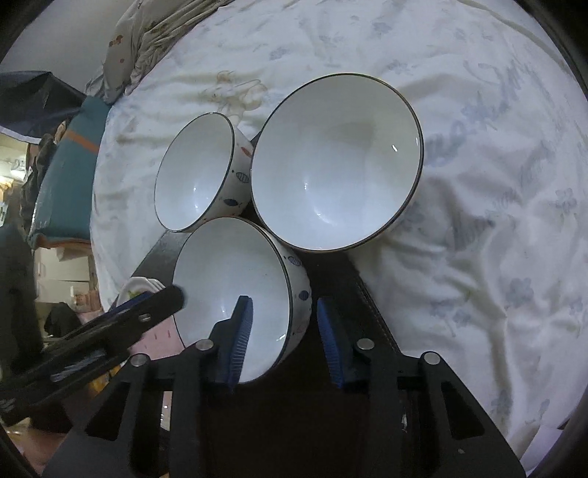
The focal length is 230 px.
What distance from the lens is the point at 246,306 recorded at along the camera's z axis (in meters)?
0.106

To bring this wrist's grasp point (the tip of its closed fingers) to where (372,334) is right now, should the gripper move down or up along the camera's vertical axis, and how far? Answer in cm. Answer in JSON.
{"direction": "down", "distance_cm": 2.7}

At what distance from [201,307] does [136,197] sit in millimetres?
304

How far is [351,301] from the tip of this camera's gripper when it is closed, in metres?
0.053

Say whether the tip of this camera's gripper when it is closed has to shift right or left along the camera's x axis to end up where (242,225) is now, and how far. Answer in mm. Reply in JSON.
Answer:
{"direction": "left", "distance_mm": 29}

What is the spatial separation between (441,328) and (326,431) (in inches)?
5.09

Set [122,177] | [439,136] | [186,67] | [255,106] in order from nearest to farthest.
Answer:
[439,136] < [255,106] < [186,67] < [122,177]

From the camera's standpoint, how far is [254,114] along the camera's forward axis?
0.706ft

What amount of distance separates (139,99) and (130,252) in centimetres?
52.3

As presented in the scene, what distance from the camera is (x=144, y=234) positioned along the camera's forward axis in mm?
314

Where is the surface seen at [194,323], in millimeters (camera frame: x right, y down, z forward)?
(-74, 64, 167)

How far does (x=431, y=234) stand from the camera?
123 millimetres

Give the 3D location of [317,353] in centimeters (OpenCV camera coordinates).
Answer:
(2.5, 8.4, 16.0)

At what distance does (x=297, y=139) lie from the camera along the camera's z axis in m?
0.155

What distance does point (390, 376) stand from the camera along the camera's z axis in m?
0.057

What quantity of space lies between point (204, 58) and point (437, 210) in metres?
0.442

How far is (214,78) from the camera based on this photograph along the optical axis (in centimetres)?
26.2

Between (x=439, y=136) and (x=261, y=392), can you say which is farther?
(x=261, y=392)

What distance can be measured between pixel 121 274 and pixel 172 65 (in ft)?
1.821

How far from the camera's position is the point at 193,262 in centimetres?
17.0

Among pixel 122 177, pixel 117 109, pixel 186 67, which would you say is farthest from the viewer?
pixel 117 109

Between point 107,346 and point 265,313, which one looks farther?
point 265,313

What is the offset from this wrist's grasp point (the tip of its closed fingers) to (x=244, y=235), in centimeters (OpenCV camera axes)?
(-3.0, -4.3, 3.1)

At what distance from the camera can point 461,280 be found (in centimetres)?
10.9

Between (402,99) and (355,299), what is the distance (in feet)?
0.431

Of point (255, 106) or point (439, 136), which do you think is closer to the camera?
point (439, 136)

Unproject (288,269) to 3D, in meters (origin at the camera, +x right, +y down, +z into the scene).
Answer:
(0.002, 0.014, 0.123)
